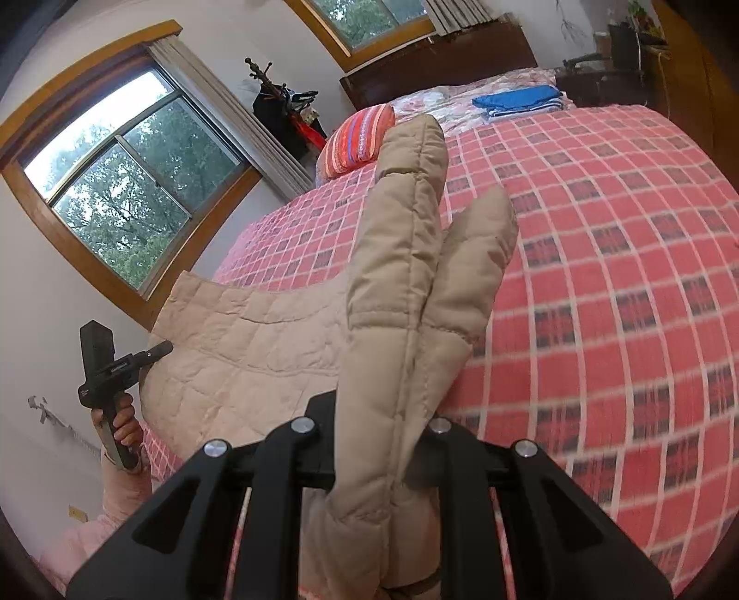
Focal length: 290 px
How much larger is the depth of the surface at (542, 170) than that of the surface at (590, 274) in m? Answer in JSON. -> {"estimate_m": 0.116}
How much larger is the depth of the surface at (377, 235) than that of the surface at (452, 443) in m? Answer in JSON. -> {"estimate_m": 0.022}
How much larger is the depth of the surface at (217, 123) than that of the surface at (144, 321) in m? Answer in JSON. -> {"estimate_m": 0.359}
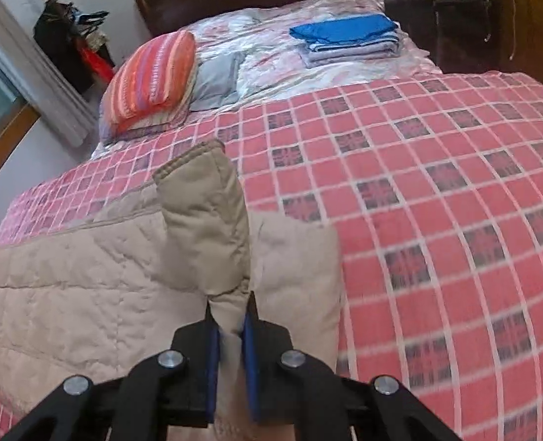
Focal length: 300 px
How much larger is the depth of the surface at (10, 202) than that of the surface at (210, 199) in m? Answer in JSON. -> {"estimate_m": 1.095}
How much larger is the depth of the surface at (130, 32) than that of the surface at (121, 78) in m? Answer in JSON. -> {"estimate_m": 0.839}
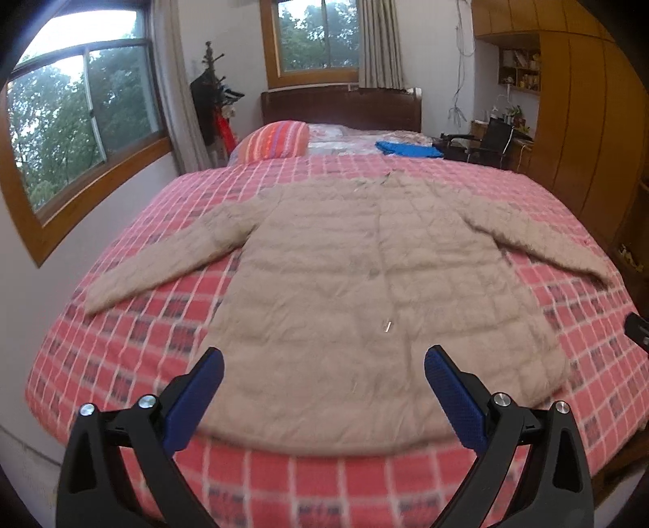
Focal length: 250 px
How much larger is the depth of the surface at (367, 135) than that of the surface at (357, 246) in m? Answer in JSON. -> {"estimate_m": 1.654}
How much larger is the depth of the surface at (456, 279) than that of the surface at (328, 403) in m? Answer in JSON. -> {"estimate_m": 0.104}
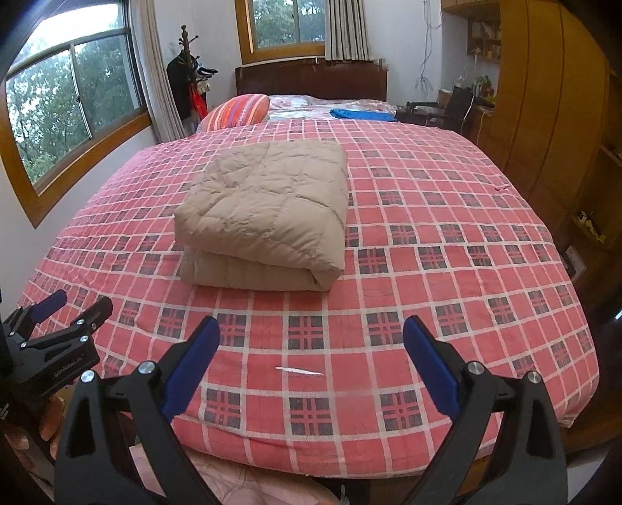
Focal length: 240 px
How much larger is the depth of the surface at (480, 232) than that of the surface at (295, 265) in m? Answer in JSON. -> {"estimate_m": 0.086}
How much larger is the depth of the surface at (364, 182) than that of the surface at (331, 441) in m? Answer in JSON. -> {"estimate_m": 0.278}
